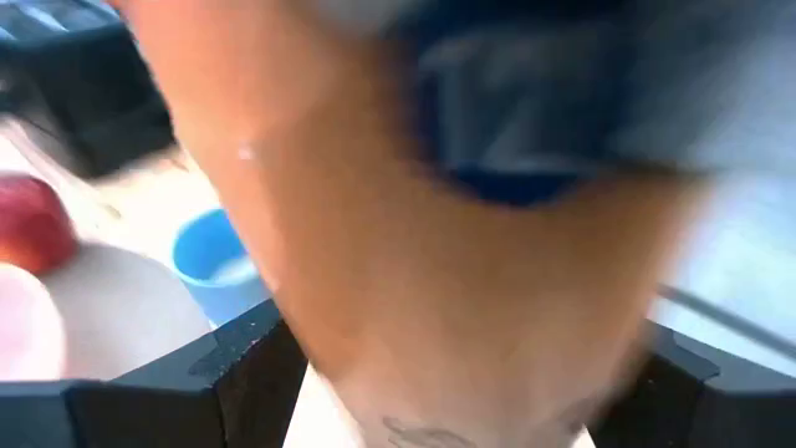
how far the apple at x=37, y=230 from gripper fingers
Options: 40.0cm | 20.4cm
40.0cm
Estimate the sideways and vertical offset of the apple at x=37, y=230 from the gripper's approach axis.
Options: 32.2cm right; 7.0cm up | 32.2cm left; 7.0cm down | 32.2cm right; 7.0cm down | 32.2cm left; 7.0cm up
32.2cm left; 7.0cm down
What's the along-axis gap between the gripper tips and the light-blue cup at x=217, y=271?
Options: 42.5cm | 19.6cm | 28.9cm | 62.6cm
19.6cm
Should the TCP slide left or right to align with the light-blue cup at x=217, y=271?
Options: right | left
left
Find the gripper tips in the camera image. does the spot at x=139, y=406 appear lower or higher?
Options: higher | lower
lower
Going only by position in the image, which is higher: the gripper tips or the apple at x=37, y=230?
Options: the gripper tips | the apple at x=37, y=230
the apple at x=37, y=230
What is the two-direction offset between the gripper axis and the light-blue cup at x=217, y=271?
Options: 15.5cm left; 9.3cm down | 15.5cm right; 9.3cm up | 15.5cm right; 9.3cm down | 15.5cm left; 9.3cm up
15.5cm left; 9.3cm down
